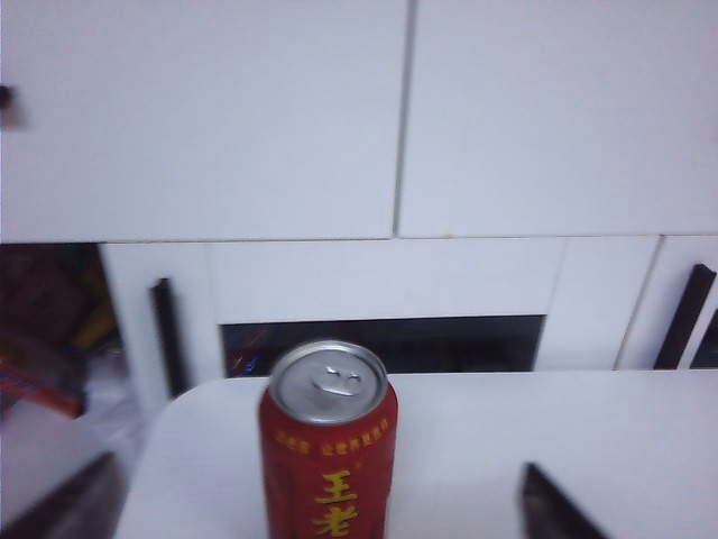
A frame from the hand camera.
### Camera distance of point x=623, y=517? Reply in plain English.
I'd estimate 0.305 m.

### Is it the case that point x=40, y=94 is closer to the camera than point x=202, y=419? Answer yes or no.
yes

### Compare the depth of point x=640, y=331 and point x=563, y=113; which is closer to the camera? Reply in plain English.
It's point x=563, y=113.

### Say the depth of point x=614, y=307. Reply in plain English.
Around 0.404 m.

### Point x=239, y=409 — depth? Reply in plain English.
It's about 0.367 m away.

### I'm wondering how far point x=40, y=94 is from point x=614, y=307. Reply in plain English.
Looks like 0.420 m.

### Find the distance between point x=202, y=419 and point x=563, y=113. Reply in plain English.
Roughly 0.317 m.

